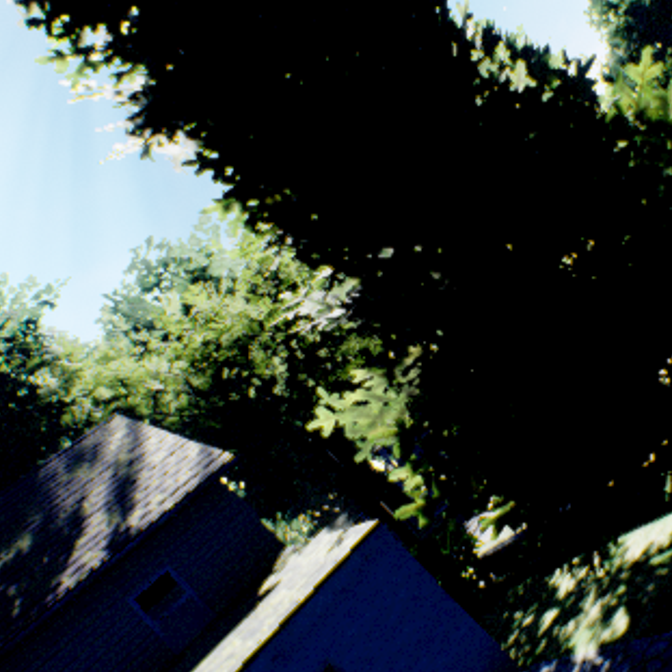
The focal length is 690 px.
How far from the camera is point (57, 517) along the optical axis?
18.5 m

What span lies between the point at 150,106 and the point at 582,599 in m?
10.3

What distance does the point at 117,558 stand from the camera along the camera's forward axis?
51.8ft

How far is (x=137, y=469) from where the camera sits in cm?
1900

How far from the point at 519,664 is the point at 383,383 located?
5684 mm

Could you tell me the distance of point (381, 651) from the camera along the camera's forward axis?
37.6 feet

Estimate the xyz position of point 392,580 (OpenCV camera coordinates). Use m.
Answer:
(1.06, 4.19, 12.03)

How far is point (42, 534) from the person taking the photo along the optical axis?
59.3 ft

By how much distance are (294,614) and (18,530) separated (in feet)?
33.3

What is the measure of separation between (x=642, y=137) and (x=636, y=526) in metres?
7.12

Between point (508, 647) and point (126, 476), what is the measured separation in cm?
1062

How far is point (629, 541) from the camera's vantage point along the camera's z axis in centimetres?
1157

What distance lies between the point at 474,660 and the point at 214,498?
770cm

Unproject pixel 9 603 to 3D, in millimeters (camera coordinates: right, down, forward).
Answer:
(-6508, 5519, 16001)

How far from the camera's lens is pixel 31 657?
15.0 metres

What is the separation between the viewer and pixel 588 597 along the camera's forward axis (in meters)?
11.2

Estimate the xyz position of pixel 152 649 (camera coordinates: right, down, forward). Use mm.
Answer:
(-3598, 6460, 15454)

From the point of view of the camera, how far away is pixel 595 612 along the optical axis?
10478mm
